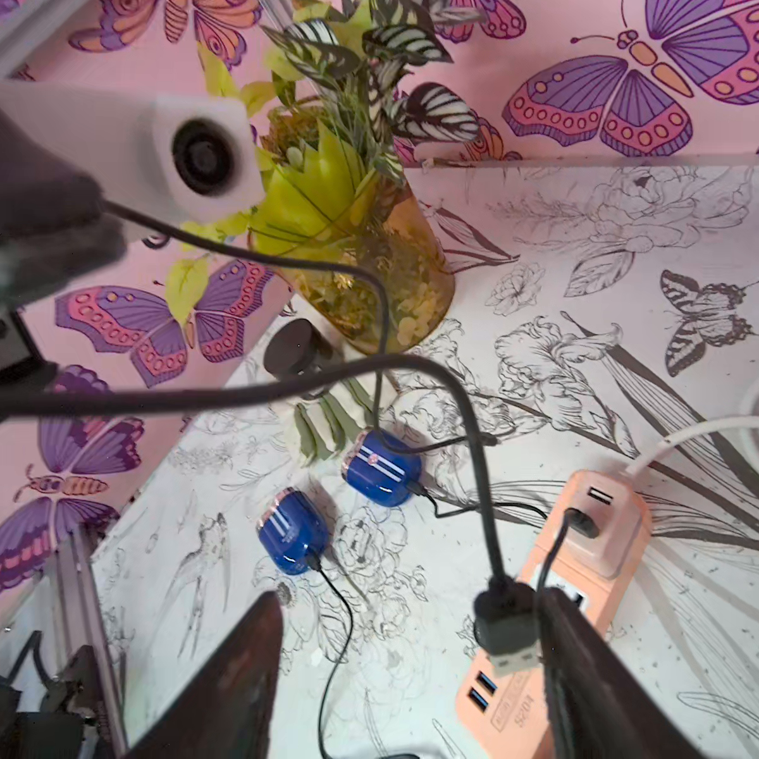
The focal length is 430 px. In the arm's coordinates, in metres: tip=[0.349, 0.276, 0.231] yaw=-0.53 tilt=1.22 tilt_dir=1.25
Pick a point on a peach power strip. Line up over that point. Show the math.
Peach power strip: at (501, 704)
Spot straight below the gripper: (600, 702)
Offset right in the image ≈ -0.047 m
Offset up in the image ≈ -0.002 m
Image right, in the arm's axes = (cos(yaw), sin(yaw)) = (cos(-0.53), sin(-0.53)) = (0.863, -0.506)
Image up, in the arm's axes = (-sin(yaw), cos(yaw)) = (0.506, 0.863)
Move = offset right × image right + offset up × image up = -0.047 × (0.863, -0.506) + (-0.002) × (0.506, 0.863) = (-0.042, 0.022) m
New position = tip + move = (0.349, 0.276) + (-0.042, 0.022) = (0.307, 0.298) m
Length of the move = √((-0.042)² + 0.022²) = 0.047 m
Lined up already (within 0.02 m)? 0.047 ≥ 0.02, so no
